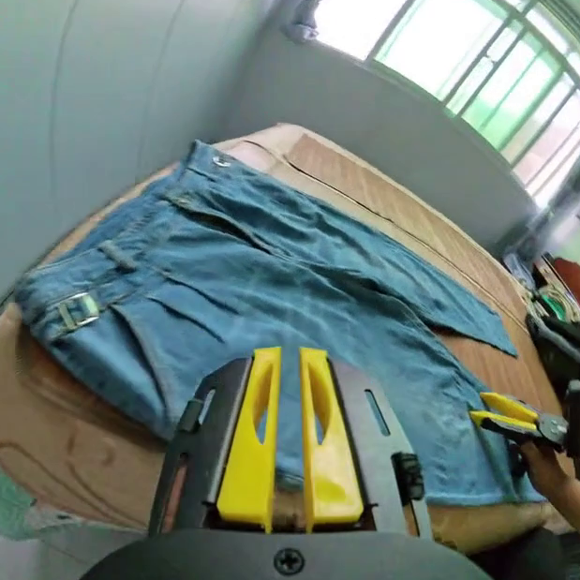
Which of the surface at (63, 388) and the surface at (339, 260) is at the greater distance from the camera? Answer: The surface at (339, 260) is further away.
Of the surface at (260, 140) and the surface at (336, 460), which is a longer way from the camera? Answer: That's the surface at (260, 140).
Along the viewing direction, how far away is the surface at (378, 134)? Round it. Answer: Roughly 167 cm from the viewpoint.
